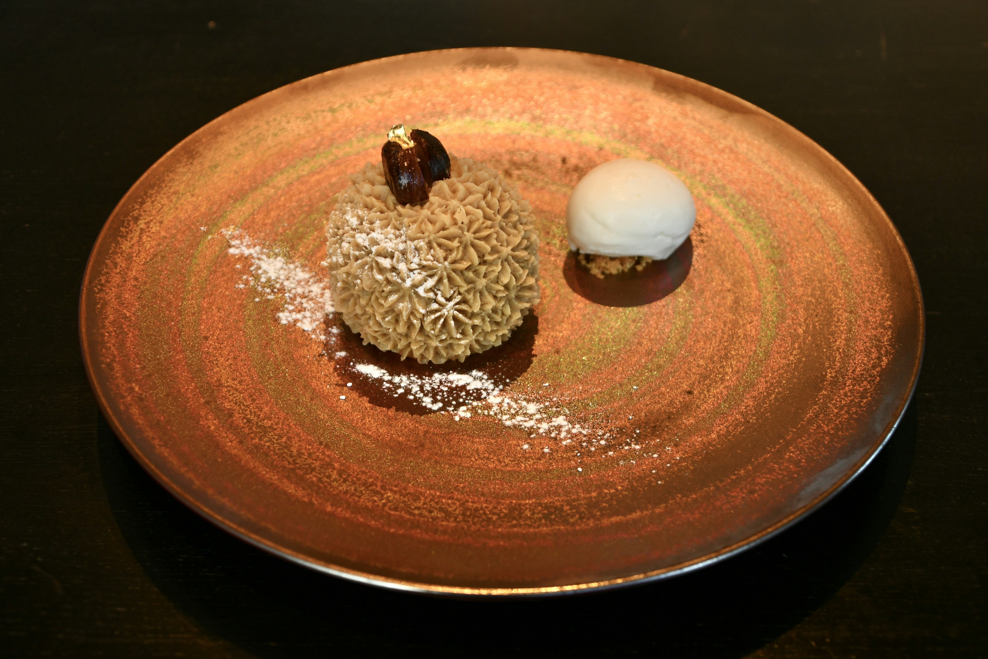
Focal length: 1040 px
Along whichever side is longest, how long is the round ceramic plate located at (537, 410)?
(1) 128 mm
(2) 278 mm
Answer:
2
Tell me how wide the white ice cream scoop is.
(1) 46 mm
(2) 24 mm
(3) 13 mm
Answer:
1
What width must the gripper clear to close on the candied chestnut?
Answer:
20 mm
Check whether the width of the dessert on plate located at (431, 253) is under 30 mm.
(1) Yes
(2) No
Answer:
2
distance camera the white ice cream scoop
(1) 801 mm
(2) 542 mm
(3) 366 mm
(4) 1185 mm
Answer:
3
I want to know how far the round ceramic plate located at (537, 410) is from the camera.
(1) 548 mm
(2) 206 mm
(3) 336 mm
Answer:
3
